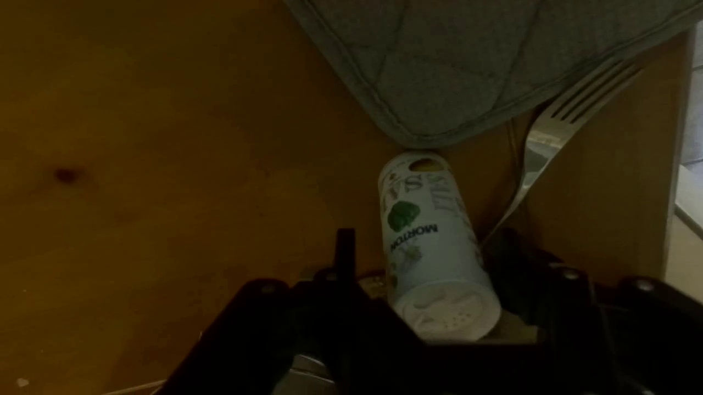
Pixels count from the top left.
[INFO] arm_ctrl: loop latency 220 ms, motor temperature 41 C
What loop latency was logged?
The logged loop latency was 220 ms.
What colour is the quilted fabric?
The quilted fabric is grey.
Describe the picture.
A dark gripper is at a white Morton shaker on a wooden surface, with a fork and a quilted fabric mat nearby.
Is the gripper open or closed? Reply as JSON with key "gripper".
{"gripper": "open"}
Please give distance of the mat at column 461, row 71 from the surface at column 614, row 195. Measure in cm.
12.7 cm
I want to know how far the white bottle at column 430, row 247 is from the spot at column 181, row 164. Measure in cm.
14.2 cm
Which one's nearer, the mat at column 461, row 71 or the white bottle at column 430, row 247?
the white bottle
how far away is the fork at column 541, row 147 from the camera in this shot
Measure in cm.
21.2 cm
